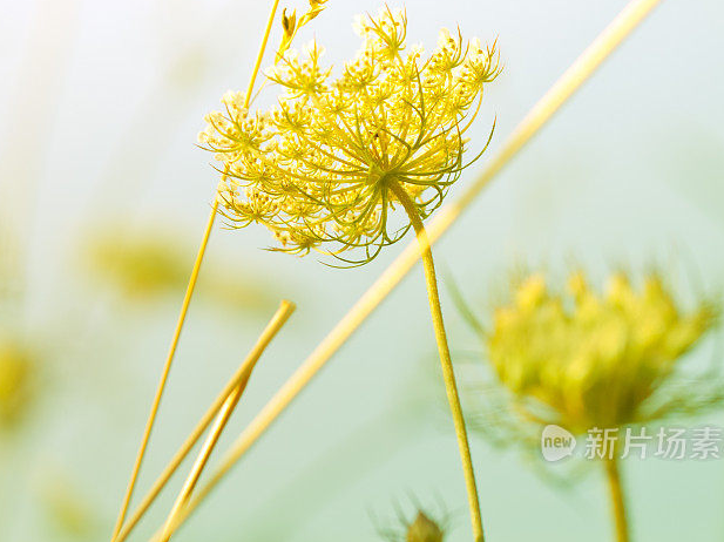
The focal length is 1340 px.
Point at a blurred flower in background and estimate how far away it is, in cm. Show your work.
Location: (4, 381)
Endpoints: (4, 336), (4, 431)
Size in pixels = 431 - 336 = 95 px
True size: about 3.6 cm
Depth = focal length * true size / size in pixels = 1340 * 3.6 / 95 = 50.8 cm
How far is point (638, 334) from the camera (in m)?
0.30
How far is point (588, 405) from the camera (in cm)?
30.4
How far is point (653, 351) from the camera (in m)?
0.30
